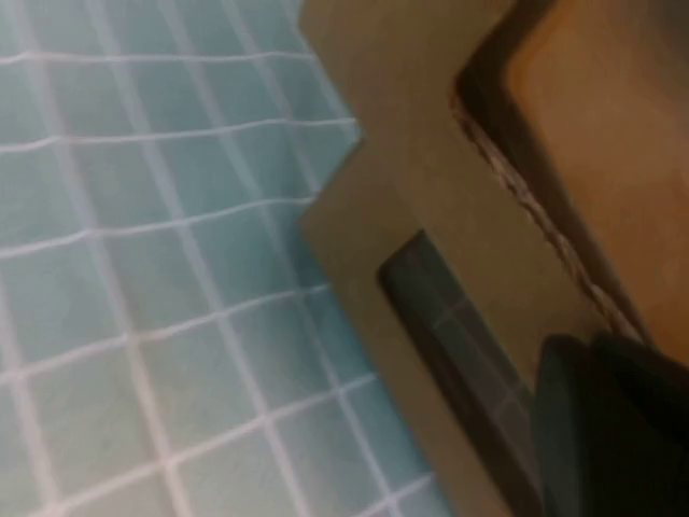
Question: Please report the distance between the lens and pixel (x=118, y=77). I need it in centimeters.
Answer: 32.7 cm

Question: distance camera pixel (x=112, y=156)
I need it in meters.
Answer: 0.300 m

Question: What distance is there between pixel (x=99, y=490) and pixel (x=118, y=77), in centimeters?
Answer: 20.1 cm

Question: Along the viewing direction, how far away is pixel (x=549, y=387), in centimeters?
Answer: 10.5 cm

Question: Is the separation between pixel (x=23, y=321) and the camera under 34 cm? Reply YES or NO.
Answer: YES

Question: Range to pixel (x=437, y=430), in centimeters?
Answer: 26.8 cm

